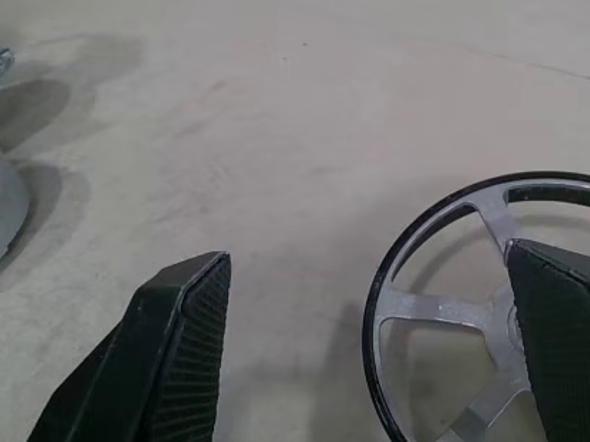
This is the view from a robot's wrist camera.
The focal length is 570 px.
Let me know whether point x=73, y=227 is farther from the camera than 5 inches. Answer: yes
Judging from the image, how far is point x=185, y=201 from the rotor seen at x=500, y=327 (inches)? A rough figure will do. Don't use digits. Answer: five inches
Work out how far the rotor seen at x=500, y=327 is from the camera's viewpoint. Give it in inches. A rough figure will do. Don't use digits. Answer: five inches
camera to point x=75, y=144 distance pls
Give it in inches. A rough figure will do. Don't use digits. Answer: ten inches
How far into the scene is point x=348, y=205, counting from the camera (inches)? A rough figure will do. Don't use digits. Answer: seven inches
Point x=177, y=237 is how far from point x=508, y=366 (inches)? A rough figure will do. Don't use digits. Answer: five inches
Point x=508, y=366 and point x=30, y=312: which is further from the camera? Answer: point x=30, y=312
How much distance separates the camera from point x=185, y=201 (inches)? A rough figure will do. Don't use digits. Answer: eight inches
